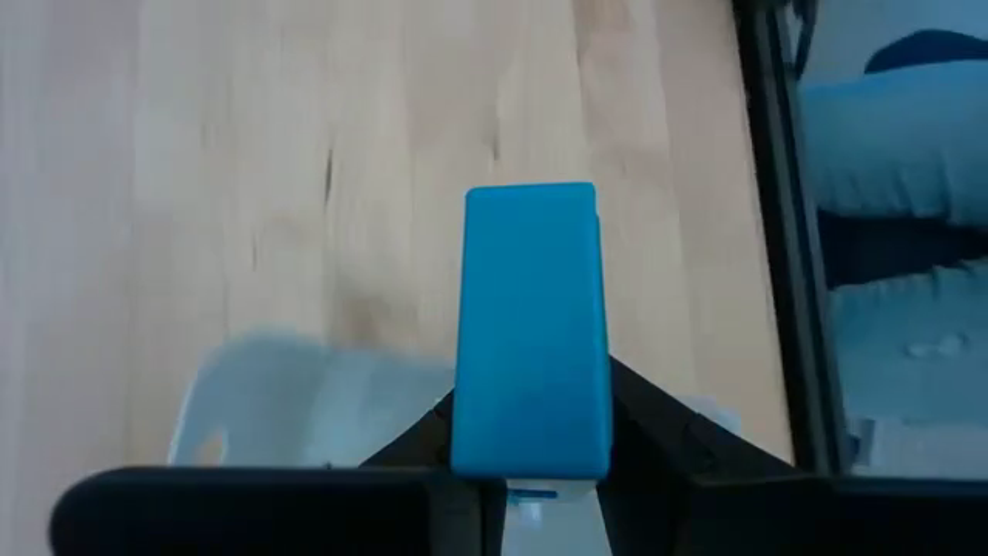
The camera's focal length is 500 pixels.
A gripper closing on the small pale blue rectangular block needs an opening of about 1.9 centimetres.
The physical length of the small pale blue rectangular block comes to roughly 4.0 centimetres.
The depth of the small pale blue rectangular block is 6.3 centimetres.
